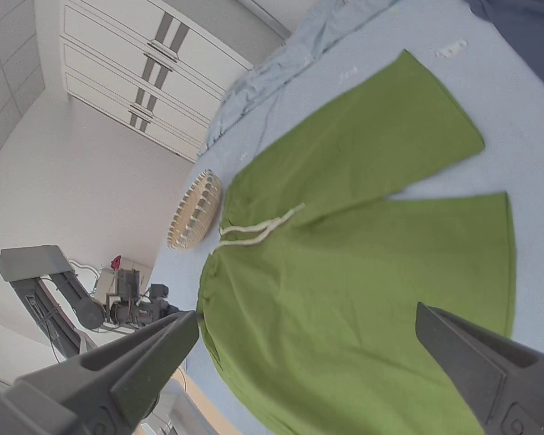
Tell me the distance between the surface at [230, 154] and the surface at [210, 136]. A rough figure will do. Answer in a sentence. Between the surface at [230, 154] and the surface at [210, 136], the distance is 0.47 meters.
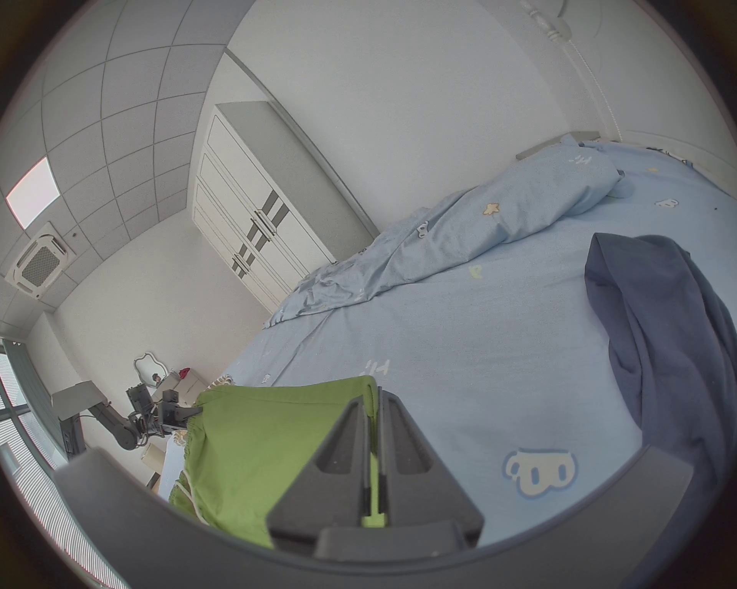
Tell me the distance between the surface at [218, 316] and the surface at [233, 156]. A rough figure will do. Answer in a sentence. Between the surface at [218, 316] and the surface at [233, 156], the distance is 2.52 meters.
